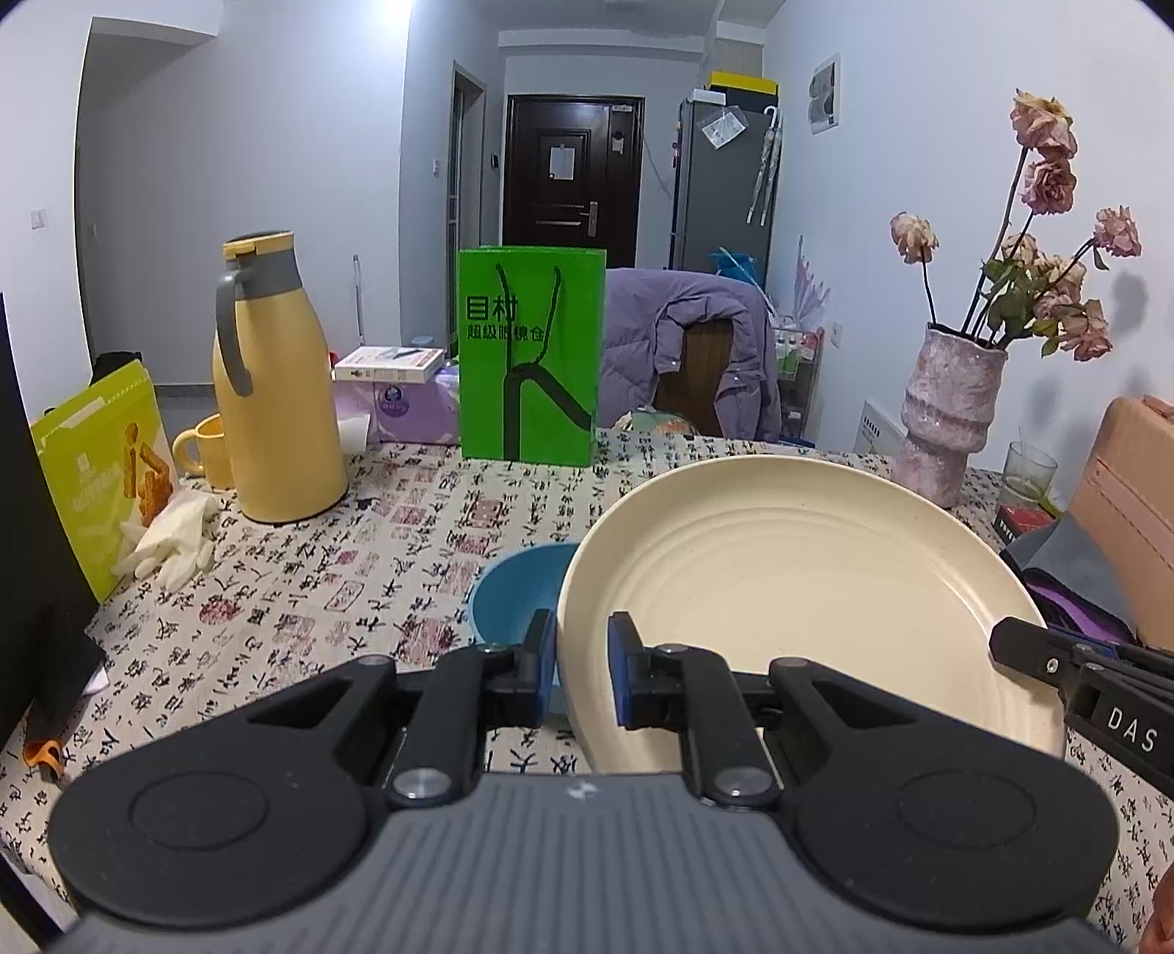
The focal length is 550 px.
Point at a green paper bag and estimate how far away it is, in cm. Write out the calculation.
Location: (527, 306)
Opposite edges: (459, 352), (599, 358)
Size in the image = sqrt((599 - 459)**2 + (358 - 352)**2) = 140 px
Real size ~ 17.9 cm
Depth = focal length * real size / size in the image = 550 * 17.9 / 140 = 70.3 cm
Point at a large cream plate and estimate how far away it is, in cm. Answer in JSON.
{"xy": [756, 561], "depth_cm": 21.4}
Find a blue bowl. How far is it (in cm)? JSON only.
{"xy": [519, 584], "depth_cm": 43.1}
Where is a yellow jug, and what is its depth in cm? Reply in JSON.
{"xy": [271, 359], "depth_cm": 49.0}
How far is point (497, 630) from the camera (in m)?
0.397
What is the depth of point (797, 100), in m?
2.209
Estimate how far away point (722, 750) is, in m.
0.066
